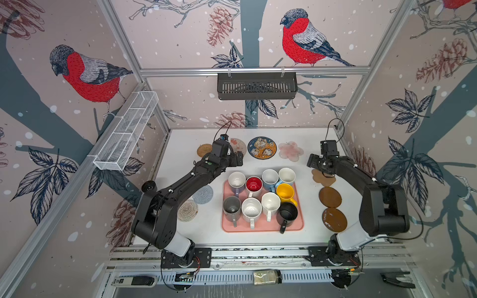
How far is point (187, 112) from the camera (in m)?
1.182
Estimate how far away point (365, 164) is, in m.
1.002
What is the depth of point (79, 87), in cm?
62.9
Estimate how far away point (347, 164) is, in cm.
62.1
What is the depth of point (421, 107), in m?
0.667
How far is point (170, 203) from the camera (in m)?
0.447
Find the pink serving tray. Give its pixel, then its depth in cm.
(279, 209), 78.1 cm
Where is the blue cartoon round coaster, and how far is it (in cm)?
(263, 147), 113.0 cm
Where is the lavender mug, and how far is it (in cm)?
(237, 180), 94.7 cm
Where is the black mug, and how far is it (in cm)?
(287, 212), 85.7 cm
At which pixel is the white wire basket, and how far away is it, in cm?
(126, 127), 81.0 cm
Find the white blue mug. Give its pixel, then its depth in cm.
(287, 175), 92.6 cm
